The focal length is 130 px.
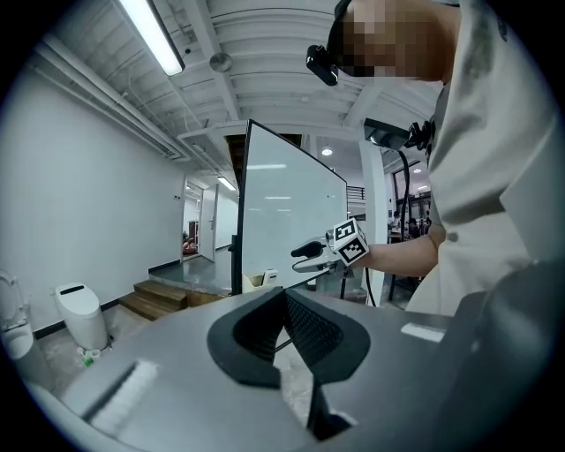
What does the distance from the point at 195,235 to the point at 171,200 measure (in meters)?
1.71

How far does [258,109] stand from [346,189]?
1.70 metres

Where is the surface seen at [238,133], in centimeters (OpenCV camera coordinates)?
(-67.0, -142.3, 180.6)

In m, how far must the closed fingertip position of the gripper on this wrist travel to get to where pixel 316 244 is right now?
0.28

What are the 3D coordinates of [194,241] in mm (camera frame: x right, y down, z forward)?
(-2767, 552, 3797)

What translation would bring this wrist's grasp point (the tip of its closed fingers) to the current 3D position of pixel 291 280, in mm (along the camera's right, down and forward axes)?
(52, 277, 636)

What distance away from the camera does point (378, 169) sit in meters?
1.60

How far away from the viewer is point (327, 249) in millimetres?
332

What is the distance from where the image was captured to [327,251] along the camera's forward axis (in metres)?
0.33

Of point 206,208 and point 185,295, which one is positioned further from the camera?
point 206,208

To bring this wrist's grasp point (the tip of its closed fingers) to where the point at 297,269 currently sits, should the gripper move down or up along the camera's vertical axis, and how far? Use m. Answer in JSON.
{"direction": "down", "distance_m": 0.067}

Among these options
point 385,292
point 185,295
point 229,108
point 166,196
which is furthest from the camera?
point 166,196

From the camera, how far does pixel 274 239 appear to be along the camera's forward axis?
0.67 meters

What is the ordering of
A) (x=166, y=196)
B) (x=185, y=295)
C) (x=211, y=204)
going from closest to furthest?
(x=185, y=295), (x=166, y=196), (x=211, y=204)

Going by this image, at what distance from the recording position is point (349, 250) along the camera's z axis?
277 millimetres

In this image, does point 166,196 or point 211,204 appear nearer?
point 166,196

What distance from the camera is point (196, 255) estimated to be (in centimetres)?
353.7

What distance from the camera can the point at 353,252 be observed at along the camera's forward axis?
0.28 metres

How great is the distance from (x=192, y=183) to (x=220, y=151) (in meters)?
1.40

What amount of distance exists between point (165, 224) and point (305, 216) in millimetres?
2883

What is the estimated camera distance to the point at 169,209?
2.34 m

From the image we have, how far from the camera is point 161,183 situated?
2.01 meters

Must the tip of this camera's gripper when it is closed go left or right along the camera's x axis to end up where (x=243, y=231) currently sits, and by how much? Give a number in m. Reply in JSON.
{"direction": "left", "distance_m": 0.171}

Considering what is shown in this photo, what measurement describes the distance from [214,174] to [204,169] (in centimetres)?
30.6

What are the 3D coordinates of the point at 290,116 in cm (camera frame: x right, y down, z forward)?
(12.6, -161.5, 166.6)

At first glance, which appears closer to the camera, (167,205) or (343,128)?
(343,128)

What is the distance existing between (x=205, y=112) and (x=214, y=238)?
9.233 feet
